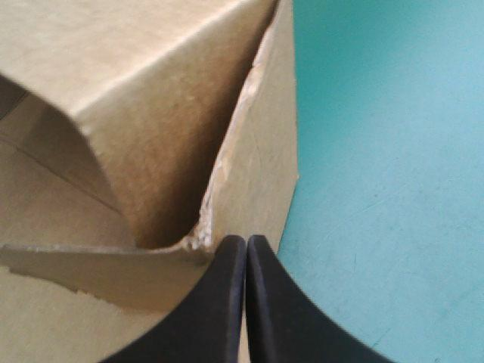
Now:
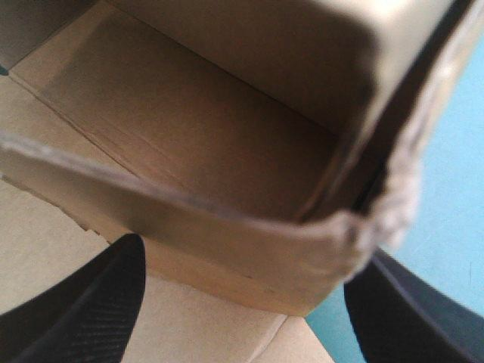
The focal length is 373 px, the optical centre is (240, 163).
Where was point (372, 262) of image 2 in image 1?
on the gripper
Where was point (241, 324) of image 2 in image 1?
hidden
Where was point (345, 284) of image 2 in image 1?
on the gripper
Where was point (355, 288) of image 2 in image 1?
on the gripper
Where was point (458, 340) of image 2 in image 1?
on the gripper
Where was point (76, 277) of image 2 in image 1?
on the gripper
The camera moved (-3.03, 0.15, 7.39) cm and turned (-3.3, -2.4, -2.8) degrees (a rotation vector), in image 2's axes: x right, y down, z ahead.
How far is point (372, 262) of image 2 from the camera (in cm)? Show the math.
In image 1: it moves with the camera, so can't triangulate
Depth ≈ 10.0 cm
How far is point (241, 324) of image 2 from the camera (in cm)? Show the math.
In image 1: hidden, so can't triangulate
Depth ≈ 19.7 cm
